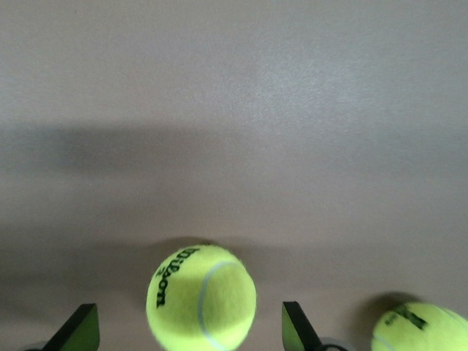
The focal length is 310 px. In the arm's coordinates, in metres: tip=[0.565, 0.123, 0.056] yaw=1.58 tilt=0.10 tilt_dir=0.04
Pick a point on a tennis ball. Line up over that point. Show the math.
Tennis ball: at (201, 298)
Spot straight below the gripper: (190, 309)
Gap right in the picture ≈ 0.006 m
Gap up in the picture ≈ 0.007 m
Picture right, in the arm's axes = (cos(yaw), sin(yaw)) = (cos(1.58), sin(1.58)) = (-0.009, 1.000)
Picture up, in the arm's axes = (-sin(yaw), cos(yaw)) = (-1.000, -0.009)
Move = gap right · picture right + gap up · picture up = 0.006 · (-0.009, 1.000) + 0.007 · (-1.000, -0.009) = (-0.007, 0.006) m
Goal = tip + move = (0.565, 0.123) + (-0.007, 0.006) = (0.558, 0.129) m
Length of the move = √((-0.007)² + 0.006²) = 0.009 m
Lined up already (within 0.02 m)? 0.009 < 0.02, so yes
